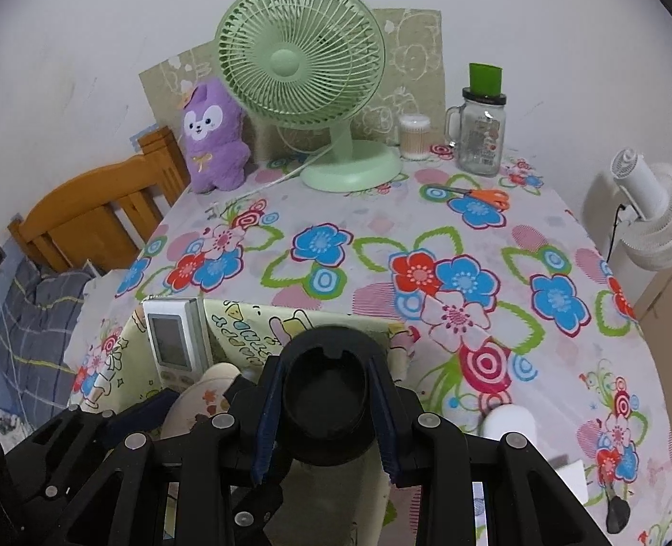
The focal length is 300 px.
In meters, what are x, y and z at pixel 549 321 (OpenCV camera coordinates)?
(0.215, 0.044, 0.236)

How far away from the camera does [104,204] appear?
2.015 feet

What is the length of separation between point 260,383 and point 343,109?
1.128ft

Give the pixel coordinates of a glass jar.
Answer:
(483, 129)

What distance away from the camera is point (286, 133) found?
1.777ft

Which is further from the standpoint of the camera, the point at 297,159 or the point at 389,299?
the point at 297,159

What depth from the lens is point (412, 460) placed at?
0.212 ft

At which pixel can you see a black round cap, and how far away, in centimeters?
(327, 400), 11.1 centimeters

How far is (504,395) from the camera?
0.651 feet

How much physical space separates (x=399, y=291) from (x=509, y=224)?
0.194 meters

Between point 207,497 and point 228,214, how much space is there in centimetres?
45.0

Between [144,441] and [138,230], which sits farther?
[138,230]

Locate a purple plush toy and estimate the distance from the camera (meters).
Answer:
[214, 138], 0.447 meters

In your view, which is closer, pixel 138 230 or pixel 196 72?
pixel 196 72

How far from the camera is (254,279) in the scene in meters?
0.332

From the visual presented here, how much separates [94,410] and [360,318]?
7.65 inches

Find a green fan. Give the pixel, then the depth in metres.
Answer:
[302,59], 0.262 metres

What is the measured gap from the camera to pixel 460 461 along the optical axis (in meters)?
0.058

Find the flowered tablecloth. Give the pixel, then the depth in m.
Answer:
[471,230], 0.341 m

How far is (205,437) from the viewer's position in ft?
0.213

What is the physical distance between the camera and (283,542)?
5.46 inches

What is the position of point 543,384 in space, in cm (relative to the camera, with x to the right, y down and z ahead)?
(18.2, 9.3, 19.6)
